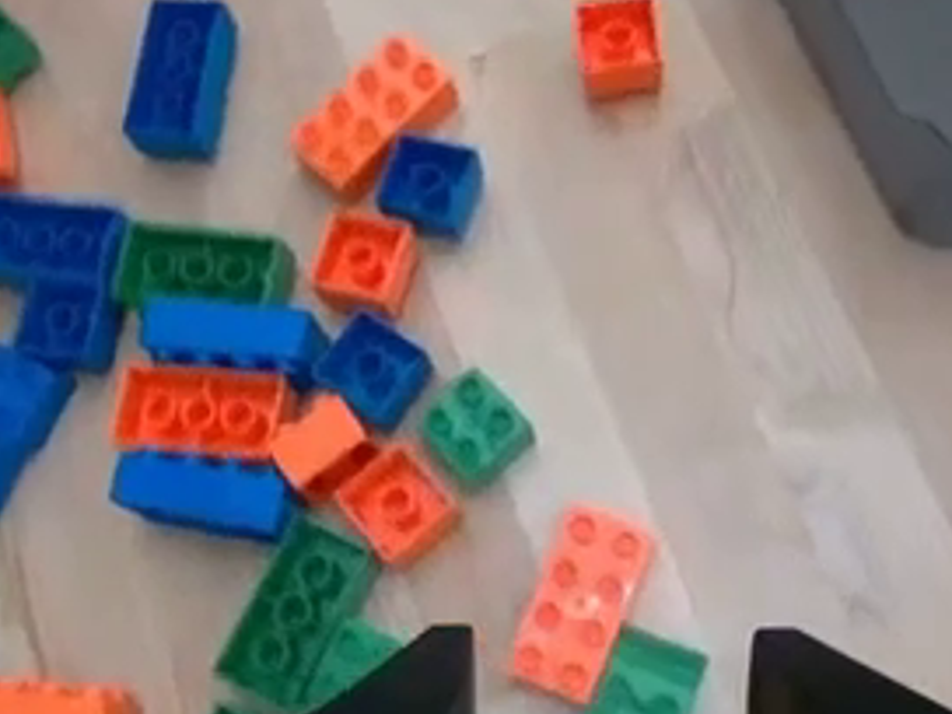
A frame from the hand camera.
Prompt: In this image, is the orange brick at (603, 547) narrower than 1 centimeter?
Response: Nope

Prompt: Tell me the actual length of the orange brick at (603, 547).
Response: 6 centimeters

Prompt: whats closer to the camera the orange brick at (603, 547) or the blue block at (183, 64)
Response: The orange brick

